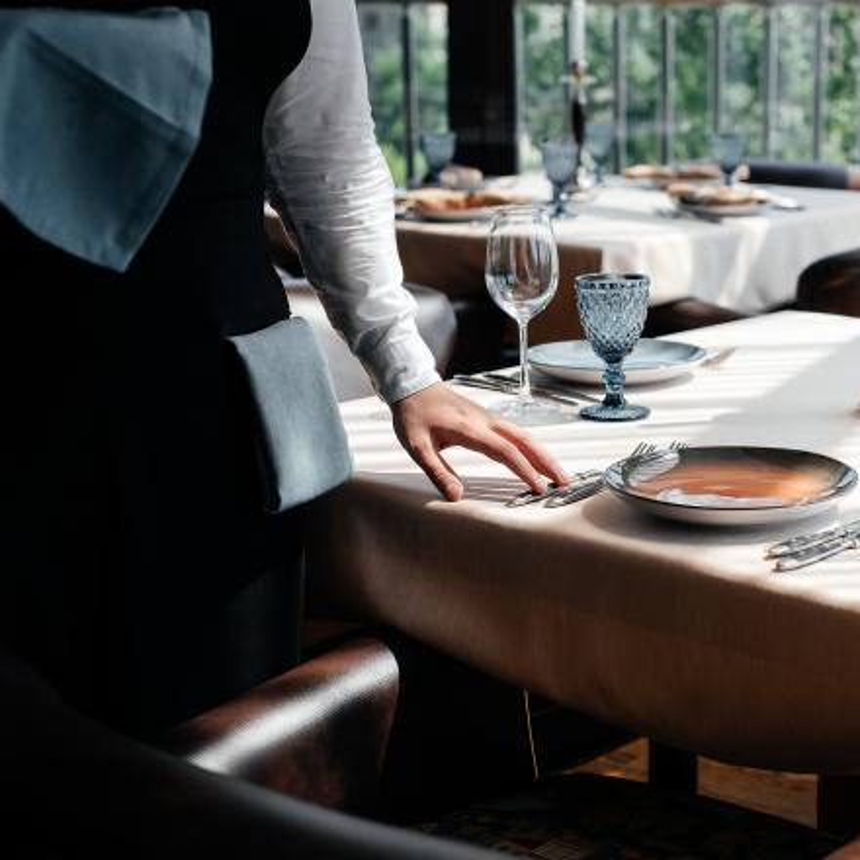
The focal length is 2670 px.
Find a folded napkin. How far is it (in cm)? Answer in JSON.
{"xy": [294, 415], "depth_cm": 228.0}
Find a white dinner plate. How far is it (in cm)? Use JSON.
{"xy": [731, 485], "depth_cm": 232.2}
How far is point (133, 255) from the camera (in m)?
2.148
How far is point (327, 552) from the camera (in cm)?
246.0
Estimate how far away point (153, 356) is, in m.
2.195
